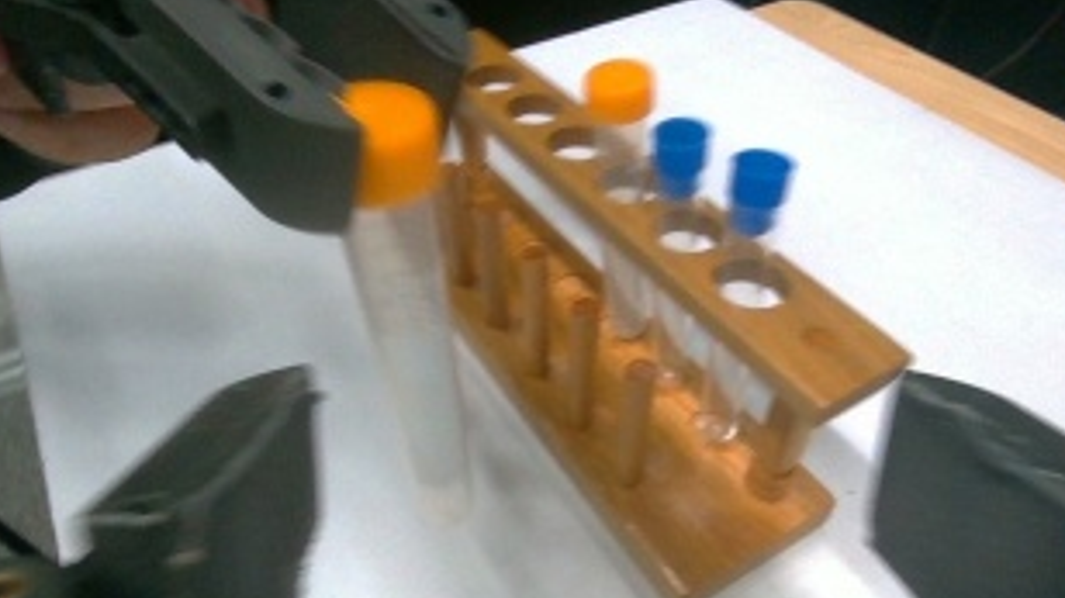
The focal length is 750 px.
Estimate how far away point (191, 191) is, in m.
0.404
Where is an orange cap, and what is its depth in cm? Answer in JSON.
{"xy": [392, 108], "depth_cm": 11.2}
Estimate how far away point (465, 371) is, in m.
0.315
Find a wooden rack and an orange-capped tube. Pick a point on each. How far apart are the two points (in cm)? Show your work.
Wooden rack: pixel (707, 502), depth ≈ 25.4 cm
Orange-capped tube: pixel (392, 243), depth ≈ 12.1 cm
Difference across the image ≈ 10.6 cm
Depth difference = 25.4 − 12.1 = 13.3 cm
Total distance = √(difference across the image² + depth difference²) = √(10.6² + 13.3²) = 17.0 cm
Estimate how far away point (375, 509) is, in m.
0.270
